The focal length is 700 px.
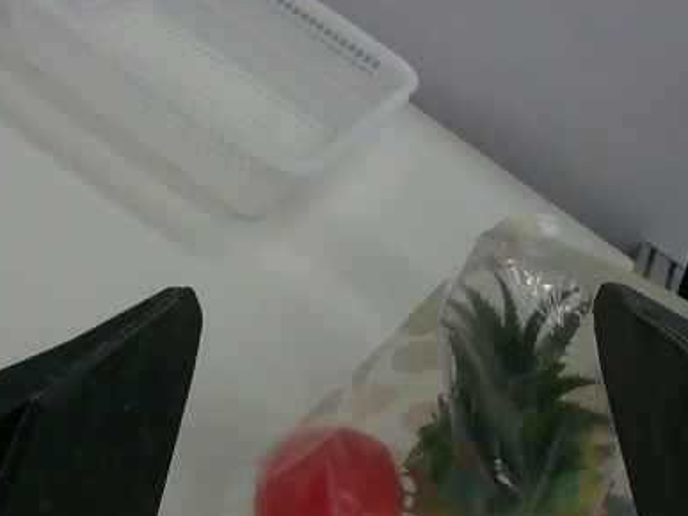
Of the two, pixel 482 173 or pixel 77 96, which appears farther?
pixel 482 173

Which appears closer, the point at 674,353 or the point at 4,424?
the point at 4,424

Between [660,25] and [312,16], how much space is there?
0.39 metres

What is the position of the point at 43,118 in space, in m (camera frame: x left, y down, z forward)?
(0.262, -0.123, 0.617)

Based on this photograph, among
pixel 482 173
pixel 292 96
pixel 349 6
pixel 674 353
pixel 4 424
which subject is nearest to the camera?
pixel 4 424

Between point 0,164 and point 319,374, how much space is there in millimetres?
304

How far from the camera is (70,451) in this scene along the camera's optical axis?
97mm

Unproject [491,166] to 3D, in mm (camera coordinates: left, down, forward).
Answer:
(-185, -114, 853)

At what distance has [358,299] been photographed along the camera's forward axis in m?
0.61

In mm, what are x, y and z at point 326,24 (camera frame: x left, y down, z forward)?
(19, -250, 731)

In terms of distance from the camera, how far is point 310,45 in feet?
2.46

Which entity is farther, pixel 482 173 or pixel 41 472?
pixel 482 173

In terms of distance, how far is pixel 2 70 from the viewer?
636 millimetres

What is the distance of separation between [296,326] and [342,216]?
0.15 metres

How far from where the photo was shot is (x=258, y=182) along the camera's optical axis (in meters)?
0.56

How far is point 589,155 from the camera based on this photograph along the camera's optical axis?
0.84 m

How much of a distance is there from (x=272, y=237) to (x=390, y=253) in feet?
0.39

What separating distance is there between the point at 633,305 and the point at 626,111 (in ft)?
2.46

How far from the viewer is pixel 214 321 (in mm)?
541

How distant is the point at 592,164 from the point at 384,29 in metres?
0.32

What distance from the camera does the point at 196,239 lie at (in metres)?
0.59

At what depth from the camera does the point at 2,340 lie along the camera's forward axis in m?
0.47

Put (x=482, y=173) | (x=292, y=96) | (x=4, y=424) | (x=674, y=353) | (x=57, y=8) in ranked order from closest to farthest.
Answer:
(x=4, y=424)
(x=674, y=353)
(x=57, y=8)
(x=292, y=96)
(x=482, y=173)
